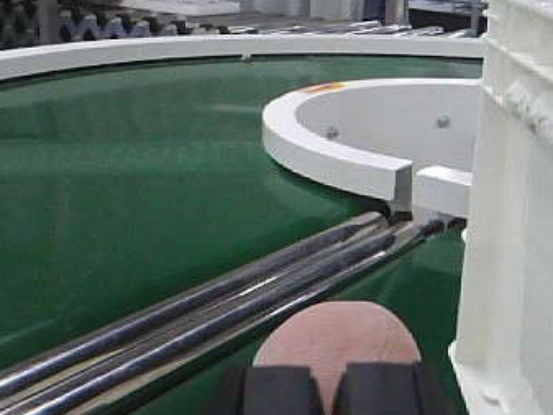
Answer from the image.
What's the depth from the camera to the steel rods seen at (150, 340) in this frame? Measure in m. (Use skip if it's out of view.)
0.525
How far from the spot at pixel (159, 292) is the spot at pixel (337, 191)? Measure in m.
0.282
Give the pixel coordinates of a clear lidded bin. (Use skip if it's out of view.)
skip
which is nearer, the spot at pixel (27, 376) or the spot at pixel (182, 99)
spot at pixel (27, 376)
